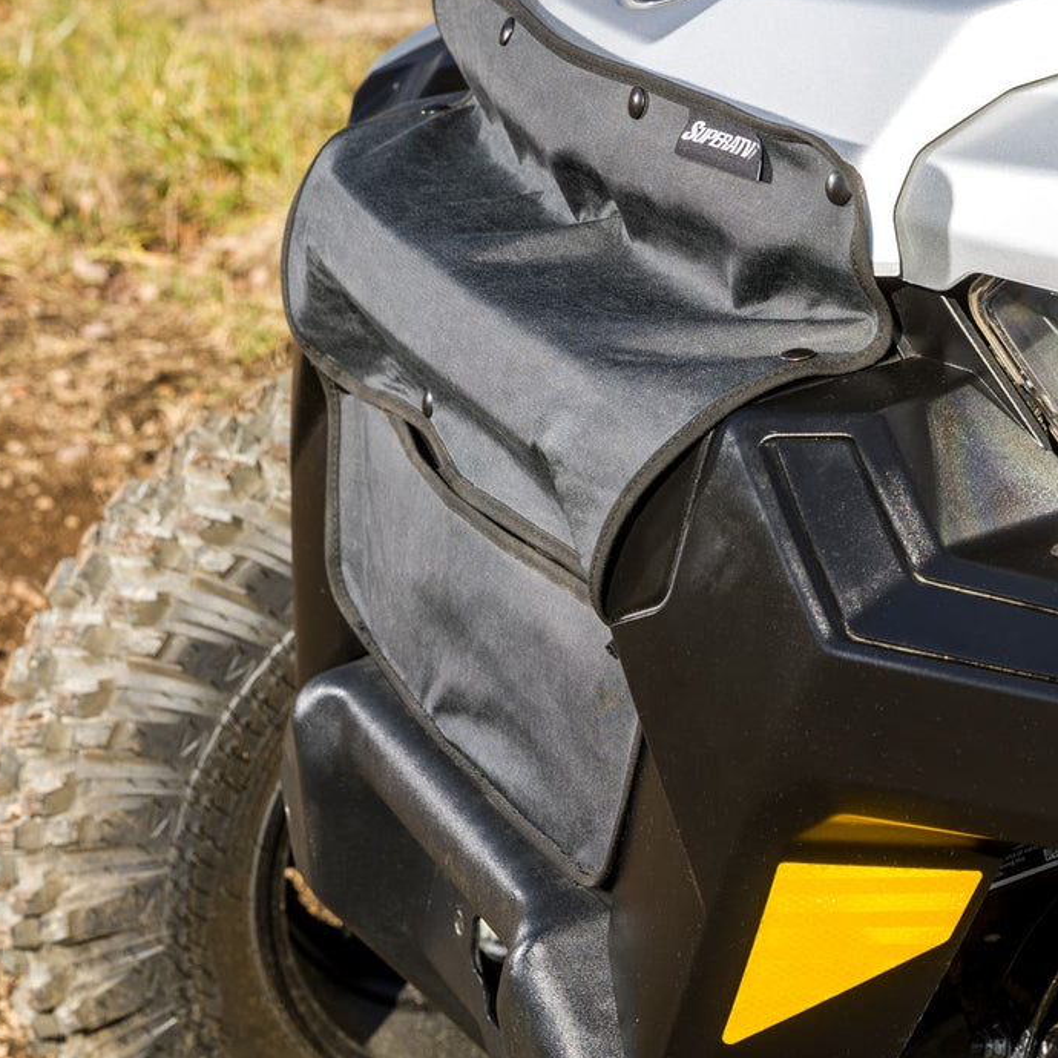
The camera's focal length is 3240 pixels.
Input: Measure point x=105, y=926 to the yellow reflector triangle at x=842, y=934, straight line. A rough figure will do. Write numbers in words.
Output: Three feet.
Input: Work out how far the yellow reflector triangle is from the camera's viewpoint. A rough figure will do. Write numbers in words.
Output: Six feet.
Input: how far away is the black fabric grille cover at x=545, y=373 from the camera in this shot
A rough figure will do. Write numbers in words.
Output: Six feet.
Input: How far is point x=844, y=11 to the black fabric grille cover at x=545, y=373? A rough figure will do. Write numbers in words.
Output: One foot.
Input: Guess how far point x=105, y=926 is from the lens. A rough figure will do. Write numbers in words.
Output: Nine feet.
